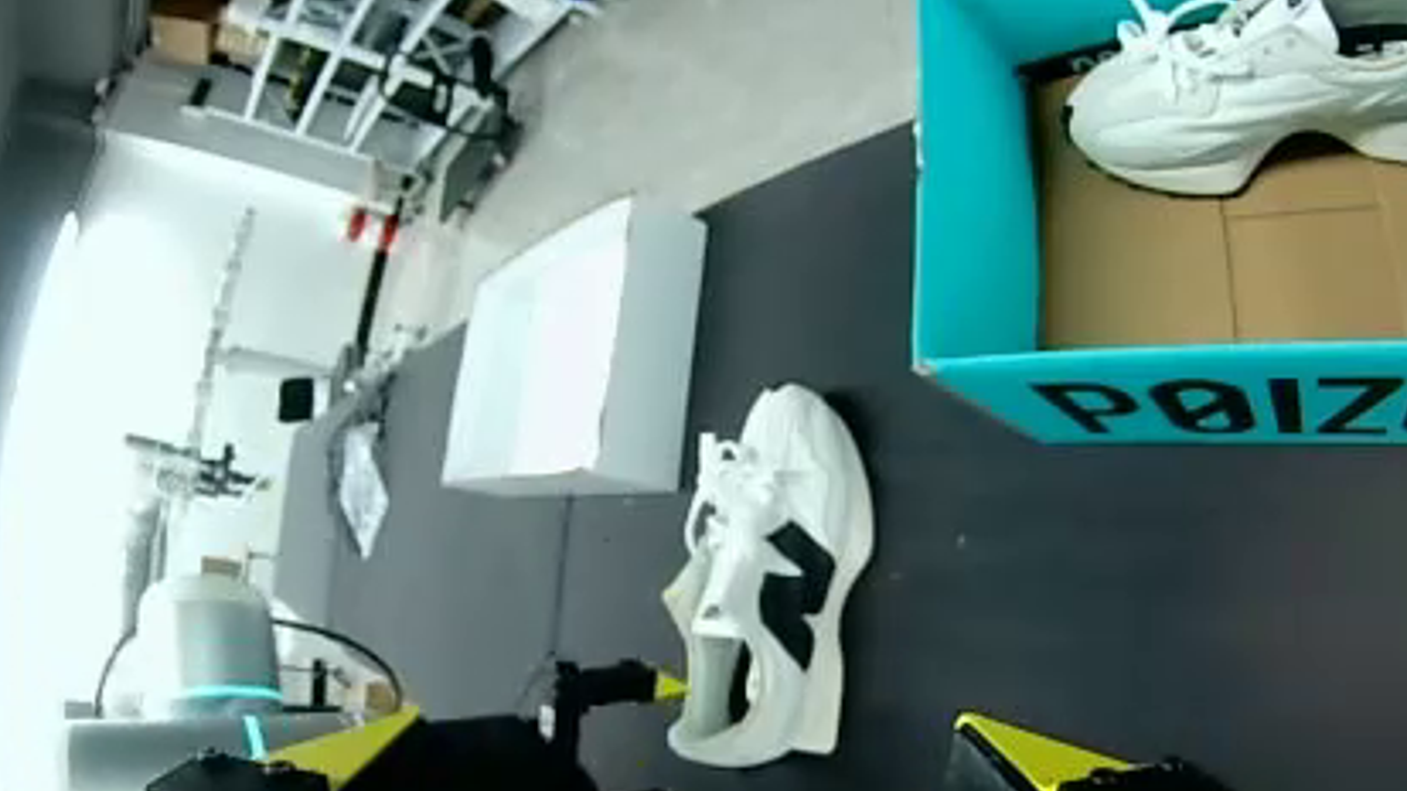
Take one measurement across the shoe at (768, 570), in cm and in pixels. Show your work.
Actual size ≈ 28.2 cm
Edge pixels: (733, 764), (801, 389)
Size in the image = sqrt((801 - 733)^2 + (764 - 389)^2) = 381 px
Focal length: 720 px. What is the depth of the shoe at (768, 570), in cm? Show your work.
Depth = focal length * actual size / size in the image = 720 * 28.2 / 381 = 53.3 cm
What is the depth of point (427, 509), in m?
1.235
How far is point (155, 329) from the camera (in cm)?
364.8
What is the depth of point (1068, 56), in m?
0.413
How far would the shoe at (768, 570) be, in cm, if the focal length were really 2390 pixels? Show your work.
Depth = focal length * actual size / size in the image = 2390 * 28.2 / 381 = 176.9 cm
